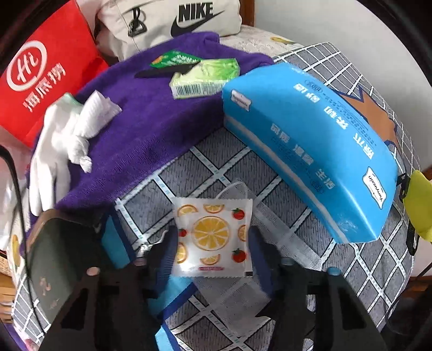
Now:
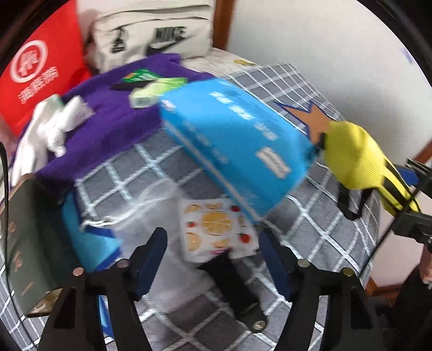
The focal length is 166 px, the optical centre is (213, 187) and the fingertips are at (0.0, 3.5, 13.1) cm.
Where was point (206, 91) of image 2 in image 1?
[285, 82]
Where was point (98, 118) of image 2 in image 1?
[128, 115]
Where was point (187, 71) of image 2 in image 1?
[232, 51]
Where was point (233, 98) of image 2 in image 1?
[319, 95]
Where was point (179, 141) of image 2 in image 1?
[247, 141]
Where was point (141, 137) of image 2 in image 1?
[198, 137]
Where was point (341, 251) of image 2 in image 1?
[396, 259]
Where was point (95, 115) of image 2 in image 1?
[123, 112]
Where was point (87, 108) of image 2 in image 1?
[111, 105]
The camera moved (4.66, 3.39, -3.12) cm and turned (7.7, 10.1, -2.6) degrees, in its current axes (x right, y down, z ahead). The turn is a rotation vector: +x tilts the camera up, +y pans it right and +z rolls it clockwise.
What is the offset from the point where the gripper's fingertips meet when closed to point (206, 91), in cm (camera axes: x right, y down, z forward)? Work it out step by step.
In image 1: (285, 82)
Lens distortion: too large to triangulate
Depth ~ 14.9 cm
Right of the camera ~ -0.7 cm
Down from the camera ~ -9.9 cm
From the fingertips = (right, down, depth) - fingertips = (-0.7, -9.9, 14.9) - (0.0, 3.5, 13.1) = (-0.7, -13.4, 1.8) cm
Would the fingertips close on that exact spot? no
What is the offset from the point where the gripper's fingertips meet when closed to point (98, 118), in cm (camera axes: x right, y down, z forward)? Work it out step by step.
In image 1: (128, 115)
Lens distortion: too large to triangulate
Depth ~ 19.2 cm
Right of the camera ~ -17.4 cm
Down from the camera ~ -10.6 cm
From the fingertips = (right, down, depth) - fingertips = (-17.4, -10.6, 19.2) - (0.0, 3.5, 13.1) = (-17.4, -14.1, 6.1) cm
Would the fingertips close on that exact spot? no
